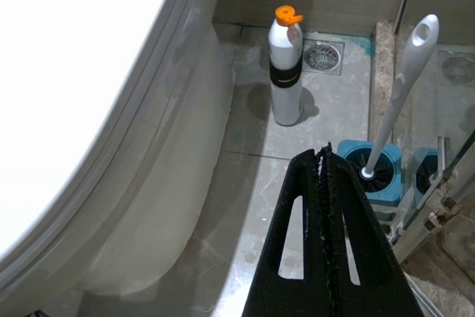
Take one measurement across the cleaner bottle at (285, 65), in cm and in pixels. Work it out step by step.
True size ≈ 5.5 cm
Opposite edges: (270, 65), (301, 65)
Size in the image = 301 - 270 = 31 px
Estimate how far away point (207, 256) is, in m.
0.709
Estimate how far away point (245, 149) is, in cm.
79.4
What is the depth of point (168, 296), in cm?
68.3
